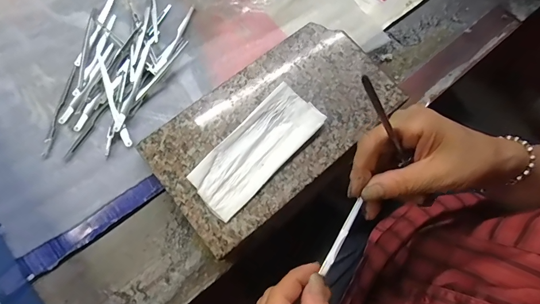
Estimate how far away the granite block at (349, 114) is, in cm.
33.0
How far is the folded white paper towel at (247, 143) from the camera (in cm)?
30.4
